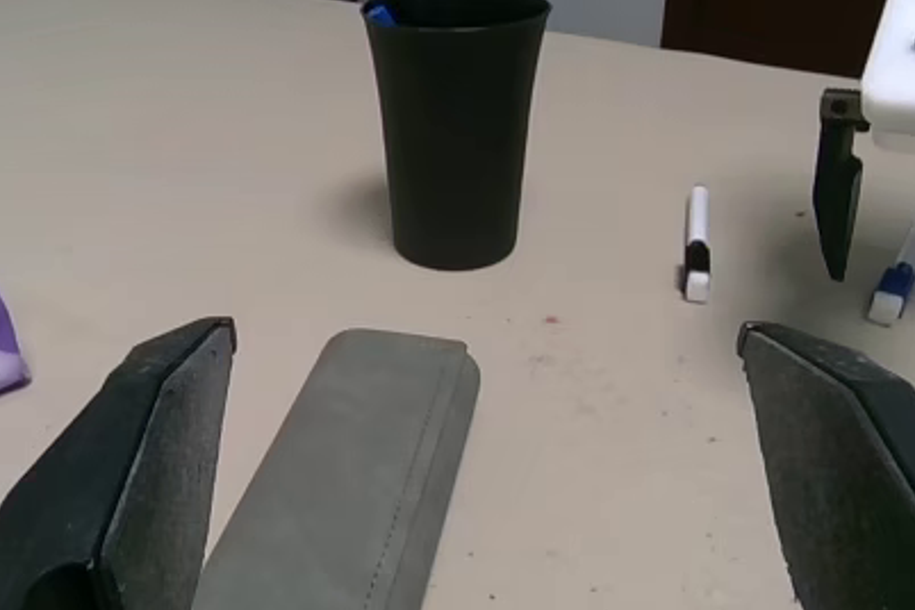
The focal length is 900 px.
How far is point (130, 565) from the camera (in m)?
0.080
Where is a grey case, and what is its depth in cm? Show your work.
Location: (312, 588)
Edge pixels: (228, 526), (424, 585)
Size in the image = sqrt((424 - 228)**2 + (585 - 526)**2) = 205 px
True size ~ 5.6 cm
Depth = focal length * true size / size in the image = 900 * 5.6 / 205 = 24.6 cm
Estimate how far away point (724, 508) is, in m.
0.277
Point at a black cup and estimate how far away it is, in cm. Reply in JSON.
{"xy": [454, 51], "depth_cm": 35.5}
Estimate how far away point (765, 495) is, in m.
0.281
